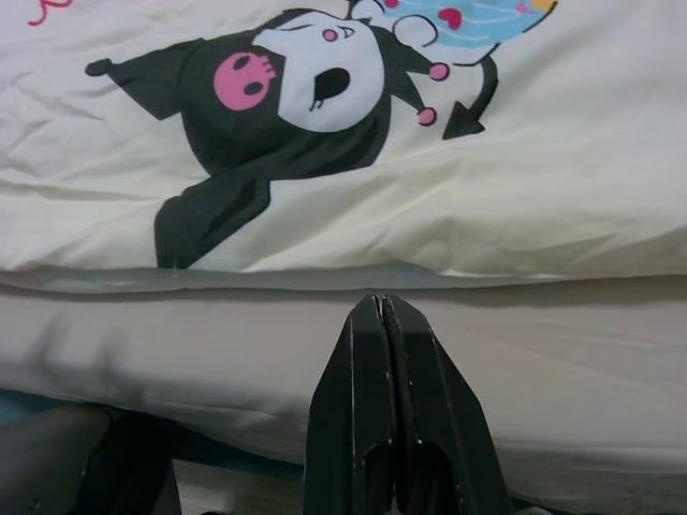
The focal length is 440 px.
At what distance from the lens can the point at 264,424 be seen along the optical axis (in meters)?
0.257

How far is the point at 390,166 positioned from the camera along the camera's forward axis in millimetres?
223

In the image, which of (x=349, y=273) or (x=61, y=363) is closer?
(x=349, y=273)

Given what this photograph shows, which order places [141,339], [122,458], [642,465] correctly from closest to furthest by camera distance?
[642,465] < [141,339] < [122,458]

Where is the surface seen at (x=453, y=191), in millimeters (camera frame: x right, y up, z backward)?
(54, 32, -215)

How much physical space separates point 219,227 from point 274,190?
0.034 m

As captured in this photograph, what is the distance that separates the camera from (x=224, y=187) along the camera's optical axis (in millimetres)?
233

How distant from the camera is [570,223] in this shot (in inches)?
7.99

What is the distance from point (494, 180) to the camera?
21.5 centimetres

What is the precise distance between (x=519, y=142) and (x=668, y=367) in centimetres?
13.0

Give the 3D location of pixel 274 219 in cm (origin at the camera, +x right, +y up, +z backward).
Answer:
(-3.5, 1.9, -22.2)

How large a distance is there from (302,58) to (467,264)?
5.62 inches

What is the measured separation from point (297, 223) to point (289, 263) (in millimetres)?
20

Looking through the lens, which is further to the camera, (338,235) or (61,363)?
(61,363)

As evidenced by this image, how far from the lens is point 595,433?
21.0cm

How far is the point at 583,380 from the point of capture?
8.64 inches

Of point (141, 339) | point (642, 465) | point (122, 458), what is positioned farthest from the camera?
point (122, 458)

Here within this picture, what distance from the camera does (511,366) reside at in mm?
226

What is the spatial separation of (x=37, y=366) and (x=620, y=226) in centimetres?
33.4

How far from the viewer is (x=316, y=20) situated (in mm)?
256

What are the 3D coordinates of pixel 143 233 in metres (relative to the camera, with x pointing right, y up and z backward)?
(-0.106, 0.012, -0.234)

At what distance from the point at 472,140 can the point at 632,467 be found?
17.4cm

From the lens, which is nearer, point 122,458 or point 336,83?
point 336,83
